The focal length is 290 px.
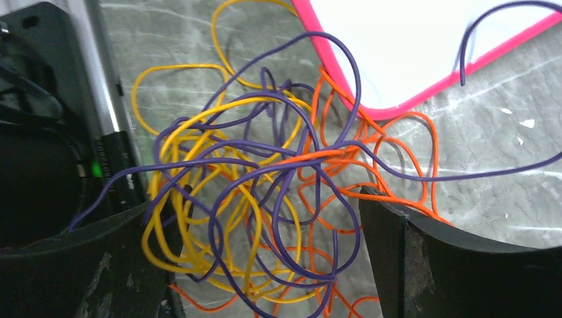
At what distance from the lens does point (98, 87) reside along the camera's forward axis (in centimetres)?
16.7

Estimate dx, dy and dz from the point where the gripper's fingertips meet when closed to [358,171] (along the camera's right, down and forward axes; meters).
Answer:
(0.045, -0.011, 0.009)

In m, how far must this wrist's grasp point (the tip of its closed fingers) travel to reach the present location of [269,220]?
0.019

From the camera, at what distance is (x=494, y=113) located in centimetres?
15.3

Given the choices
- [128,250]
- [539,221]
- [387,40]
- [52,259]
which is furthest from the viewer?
[539,221]

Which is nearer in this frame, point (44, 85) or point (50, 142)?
point (50, 142)

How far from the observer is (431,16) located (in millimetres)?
120

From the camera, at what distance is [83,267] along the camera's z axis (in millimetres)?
70

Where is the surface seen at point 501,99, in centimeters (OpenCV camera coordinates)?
(11.5, -3.1, 15.2)

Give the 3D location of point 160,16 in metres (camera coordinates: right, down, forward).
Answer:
(-0.074, -0.083, 0.168)

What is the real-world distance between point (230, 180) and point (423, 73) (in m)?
0.114

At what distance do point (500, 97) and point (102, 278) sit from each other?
19.2 cm

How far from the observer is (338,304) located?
0.520ft

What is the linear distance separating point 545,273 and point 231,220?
0.136 m

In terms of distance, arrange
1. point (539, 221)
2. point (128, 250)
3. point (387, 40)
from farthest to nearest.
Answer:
point (539, 221)
point (387, 40)
point (128, 250)

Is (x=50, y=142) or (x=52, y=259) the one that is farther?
(x=50, y=142)

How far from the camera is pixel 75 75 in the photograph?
6.37 inches

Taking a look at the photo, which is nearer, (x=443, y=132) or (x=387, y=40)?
(x=387, y=40)

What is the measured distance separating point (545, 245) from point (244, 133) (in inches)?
6.77

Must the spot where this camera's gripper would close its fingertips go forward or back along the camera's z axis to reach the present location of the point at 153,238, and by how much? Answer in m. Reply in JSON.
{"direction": "back", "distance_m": 0.043}

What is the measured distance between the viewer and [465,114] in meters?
0.154

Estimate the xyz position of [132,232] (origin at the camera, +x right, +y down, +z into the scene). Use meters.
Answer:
(-0.050, 0.024, 0.093)

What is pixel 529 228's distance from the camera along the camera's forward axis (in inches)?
5.94

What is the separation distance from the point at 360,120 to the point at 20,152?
0.161m

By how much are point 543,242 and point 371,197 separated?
0.348ft

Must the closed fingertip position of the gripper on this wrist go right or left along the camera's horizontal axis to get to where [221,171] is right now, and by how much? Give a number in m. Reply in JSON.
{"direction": "left", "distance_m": 0.029}

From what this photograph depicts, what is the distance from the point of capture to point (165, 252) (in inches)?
4.44
